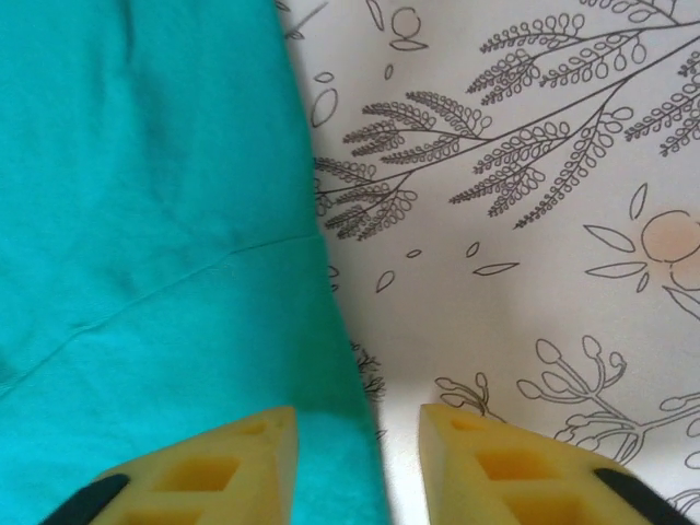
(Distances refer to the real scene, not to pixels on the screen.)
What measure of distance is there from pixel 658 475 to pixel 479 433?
48 millimetres

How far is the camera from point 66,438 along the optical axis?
11.8 cm

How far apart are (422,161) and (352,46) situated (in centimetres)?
2.8

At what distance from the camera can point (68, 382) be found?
0.376 feet

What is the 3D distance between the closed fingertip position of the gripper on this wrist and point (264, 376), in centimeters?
2.6

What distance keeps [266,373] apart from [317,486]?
31mm

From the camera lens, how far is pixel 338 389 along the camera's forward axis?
0.330 feet

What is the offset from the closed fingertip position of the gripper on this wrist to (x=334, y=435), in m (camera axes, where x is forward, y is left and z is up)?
(0.009, 0.006, -0.006)

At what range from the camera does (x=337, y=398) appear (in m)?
0.10

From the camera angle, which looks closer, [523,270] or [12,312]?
[523,270]

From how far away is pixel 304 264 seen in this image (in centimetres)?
9.8

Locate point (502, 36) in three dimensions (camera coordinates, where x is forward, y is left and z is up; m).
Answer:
(0.083, -0.029, 0.044)

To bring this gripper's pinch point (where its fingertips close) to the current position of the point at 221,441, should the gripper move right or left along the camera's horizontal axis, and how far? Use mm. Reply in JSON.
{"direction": "left", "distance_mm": 24}

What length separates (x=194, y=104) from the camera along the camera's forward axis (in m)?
0.10

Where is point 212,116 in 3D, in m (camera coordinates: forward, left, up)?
(0.096, 0.032, 0.033)

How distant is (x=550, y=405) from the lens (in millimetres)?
93

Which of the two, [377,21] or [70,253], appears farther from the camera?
[70,253]

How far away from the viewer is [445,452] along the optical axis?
2.75 inches

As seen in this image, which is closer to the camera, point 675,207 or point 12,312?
point 675,207

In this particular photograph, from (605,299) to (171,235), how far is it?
0.10 metres

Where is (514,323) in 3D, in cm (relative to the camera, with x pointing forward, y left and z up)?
(9.2, -3.5, -1.3)

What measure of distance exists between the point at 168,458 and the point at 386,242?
58mm

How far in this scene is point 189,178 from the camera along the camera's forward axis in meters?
0.10

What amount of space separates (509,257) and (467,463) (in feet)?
0.14

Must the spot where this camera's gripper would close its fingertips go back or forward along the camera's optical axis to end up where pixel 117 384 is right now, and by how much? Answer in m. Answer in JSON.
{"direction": "forward", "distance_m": 0.019}
